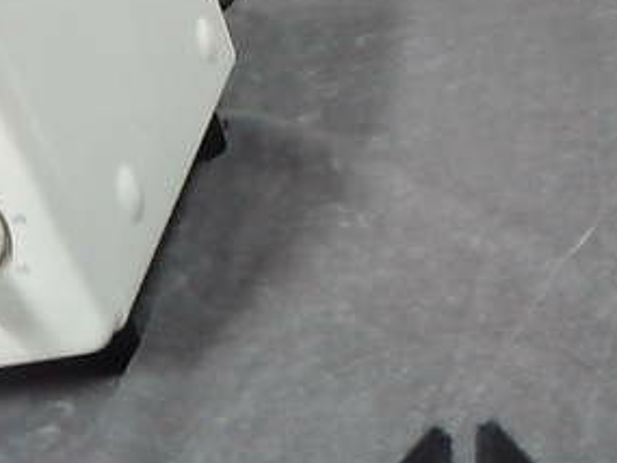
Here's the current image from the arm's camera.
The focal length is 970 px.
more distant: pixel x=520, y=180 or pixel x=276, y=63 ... Pixel x=276, y=63.
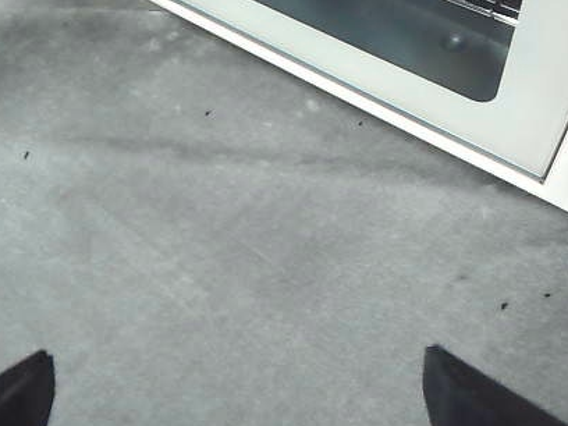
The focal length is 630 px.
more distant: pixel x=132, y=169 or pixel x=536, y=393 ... Pixel x=132, y=169.
